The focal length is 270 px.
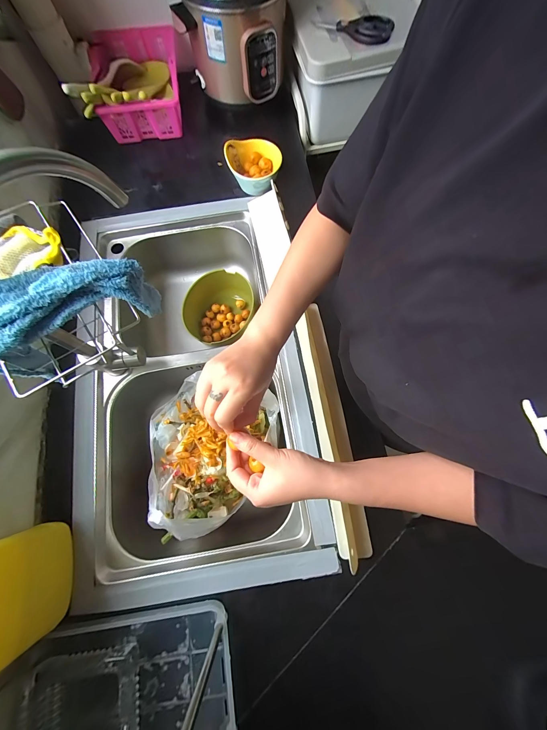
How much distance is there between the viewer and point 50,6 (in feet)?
1.858

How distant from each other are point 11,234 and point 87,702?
27.04 inches

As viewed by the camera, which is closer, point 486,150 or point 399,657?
point 486,150

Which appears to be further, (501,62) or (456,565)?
(456,565)

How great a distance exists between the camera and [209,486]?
46.7 centimetres

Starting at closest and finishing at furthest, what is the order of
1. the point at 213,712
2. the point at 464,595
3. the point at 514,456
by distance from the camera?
the point at 514,456
the point at 213,712
the point at 464,595

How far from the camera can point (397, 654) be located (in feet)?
1.444

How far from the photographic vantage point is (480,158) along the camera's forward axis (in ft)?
0.563

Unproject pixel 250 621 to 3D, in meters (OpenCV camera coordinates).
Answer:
(-0.037, 0.402, 0.416)

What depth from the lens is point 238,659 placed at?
40.1 centimetres

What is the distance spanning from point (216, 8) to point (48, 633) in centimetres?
114.1

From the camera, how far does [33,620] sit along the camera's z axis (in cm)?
38.4

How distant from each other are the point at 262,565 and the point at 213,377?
367 millimetres

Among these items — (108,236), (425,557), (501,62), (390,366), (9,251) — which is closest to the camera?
(501,62)

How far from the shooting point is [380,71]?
1.983 ft

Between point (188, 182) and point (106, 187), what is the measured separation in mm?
454

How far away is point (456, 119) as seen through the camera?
0.593 feet

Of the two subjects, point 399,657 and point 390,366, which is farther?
point 399,657

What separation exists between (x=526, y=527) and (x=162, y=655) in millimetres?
529

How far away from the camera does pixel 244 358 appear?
0.283 metres

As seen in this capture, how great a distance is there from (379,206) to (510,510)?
0.311 metres

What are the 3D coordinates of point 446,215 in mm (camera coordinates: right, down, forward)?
(127, -109, 194)

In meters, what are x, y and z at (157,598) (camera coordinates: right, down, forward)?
(-0.187, 0.376, 0.427)
